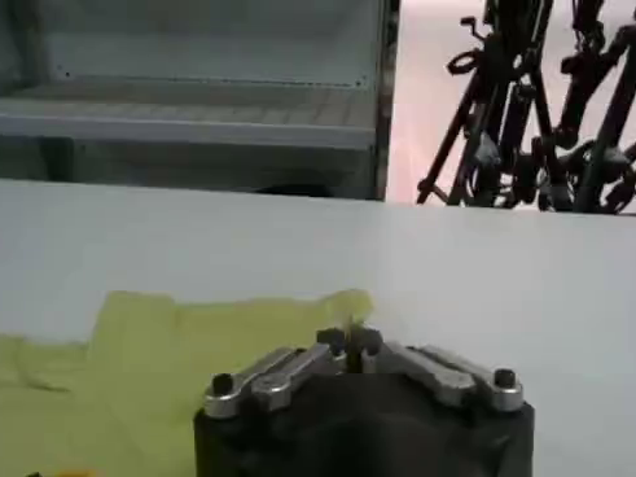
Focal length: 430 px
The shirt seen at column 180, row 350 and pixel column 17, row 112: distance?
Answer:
around 93.1 cm
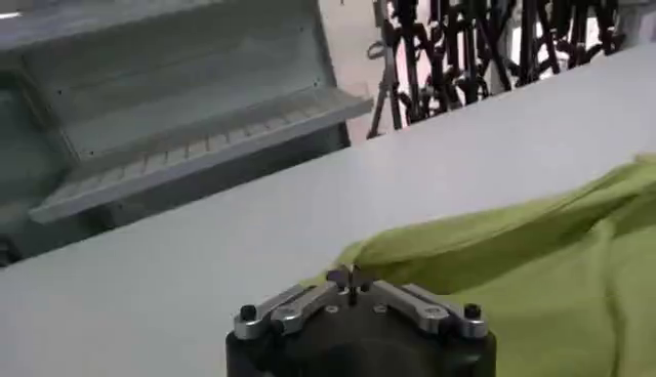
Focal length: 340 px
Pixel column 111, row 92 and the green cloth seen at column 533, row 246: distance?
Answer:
around 120.6 cm
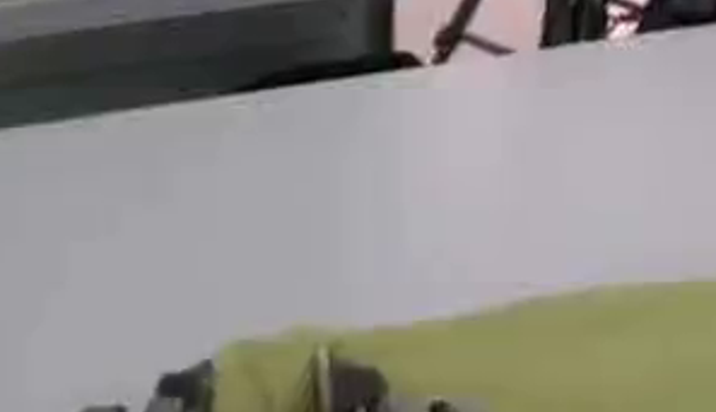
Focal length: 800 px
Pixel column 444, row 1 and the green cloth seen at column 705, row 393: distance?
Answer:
around 115.6 cm
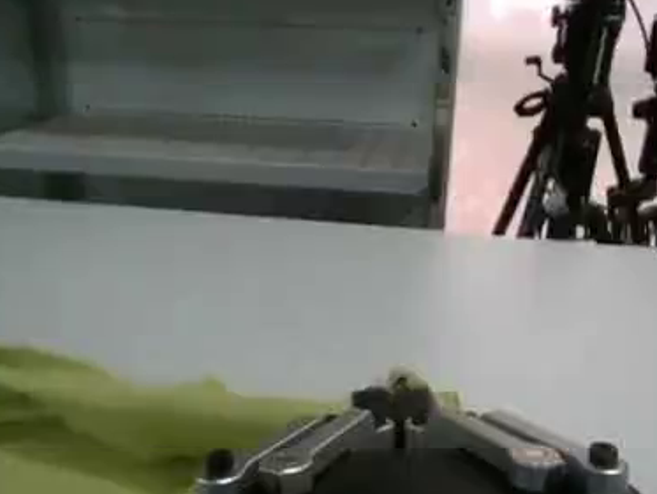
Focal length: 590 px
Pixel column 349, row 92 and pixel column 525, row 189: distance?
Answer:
around 44.5 cm
